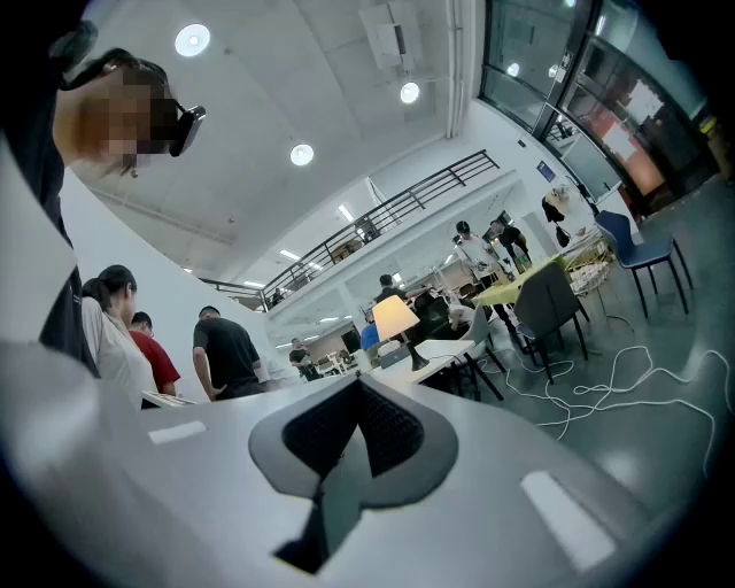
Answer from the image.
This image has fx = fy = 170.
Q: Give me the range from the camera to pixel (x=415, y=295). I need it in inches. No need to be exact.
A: 96
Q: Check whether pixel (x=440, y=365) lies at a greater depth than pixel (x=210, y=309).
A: No
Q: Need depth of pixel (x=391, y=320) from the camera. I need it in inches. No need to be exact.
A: 32
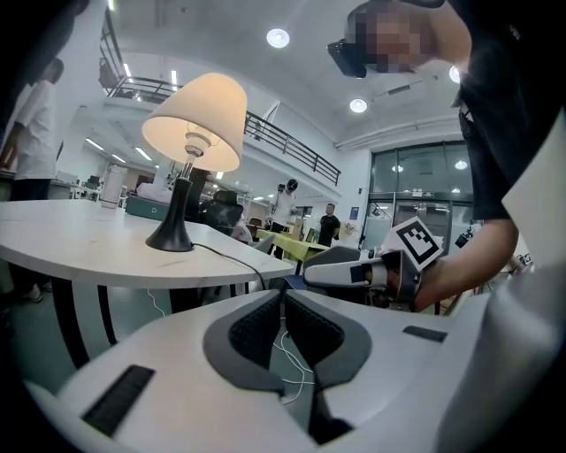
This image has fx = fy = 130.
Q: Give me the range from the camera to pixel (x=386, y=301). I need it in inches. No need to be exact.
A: 6
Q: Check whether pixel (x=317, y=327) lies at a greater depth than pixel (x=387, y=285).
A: No
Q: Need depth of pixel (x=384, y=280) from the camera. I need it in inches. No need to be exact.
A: 5
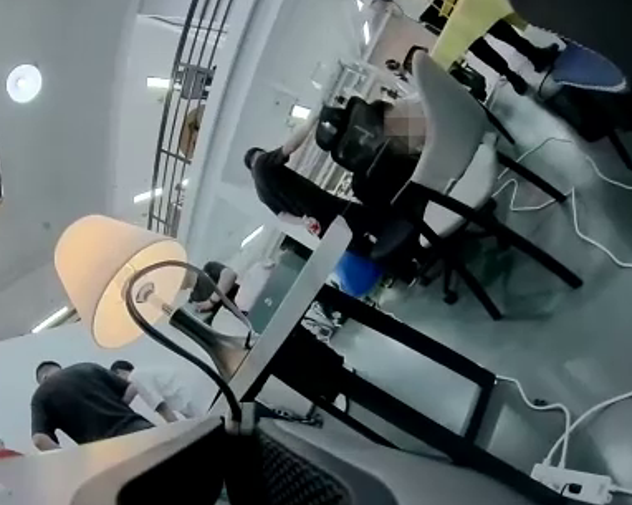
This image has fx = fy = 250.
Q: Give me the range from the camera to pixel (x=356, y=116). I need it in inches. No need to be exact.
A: 59
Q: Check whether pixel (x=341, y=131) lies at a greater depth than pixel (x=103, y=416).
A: Yes
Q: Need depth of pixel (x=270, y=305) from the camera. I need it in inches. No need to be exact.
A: 27
